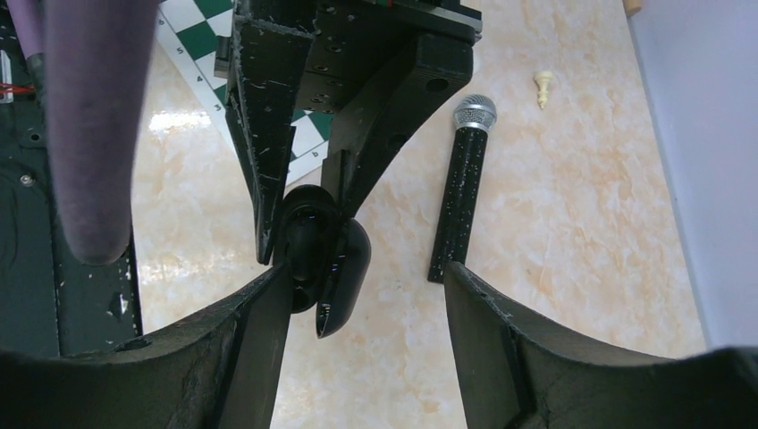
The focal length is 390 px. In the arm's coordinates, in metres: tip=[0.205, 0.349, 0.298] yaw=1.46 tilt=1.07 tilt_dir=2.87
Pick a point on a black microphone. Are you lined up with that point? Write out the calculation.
Black microphone: pixel (475, 115)
Where the gripper would land if it went straight down: (364, 271)
Gap right in the image ≈ 0.187 m
Gap up in the image ≈ 0.188 m
Image right, in the arm's axes = (cos(yaw), sin(yaw)) = (cos(1.46), sin(1.46)) = (0.111, 0.994)
Image up, in the arm's axes = (-sin(yaw), cos(yaw)) = (-0.994, 0.111)
Move = gap right * image right + gap up * image up = 0.187 * (0.111, 0.994) + 0.188 * (-0.994, 0.111) = (-0.166, 0.207) m
New position = tip + move = (0.205, 0.349) + (-0.166, 0.207) = (0.039, 0.556) m
Distance to move = sqrt((-0.166)^2 + 0.207^2) = 0.265 m
Lined up (within 0.02 m)? 0.265 >= 0.02, so no
